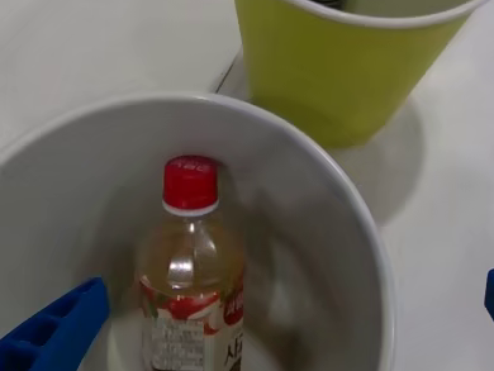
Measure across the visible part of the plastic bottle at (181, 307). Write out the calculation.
Actual span ~ 6.1 cm
Opposite edges: (142, 307), (242, 307)
Span in the image = 242 - 142 = 100 px
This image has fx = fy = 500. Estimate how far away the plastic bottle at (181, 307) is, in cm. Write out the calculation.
Depth = focal length * actual span / span in the image = 500 * 6.1 / 100 = 30.5 cm
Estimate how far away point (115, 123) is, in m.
0.268
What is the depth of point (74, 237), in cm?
30.8
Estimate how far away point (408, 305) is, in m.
0.441
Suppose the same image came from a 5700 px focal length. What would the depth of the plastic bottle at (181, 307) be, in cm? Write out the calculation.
Depth = focal length * actual span / span in the image = 5700 * 6.1 / 100 = 347.7 cm
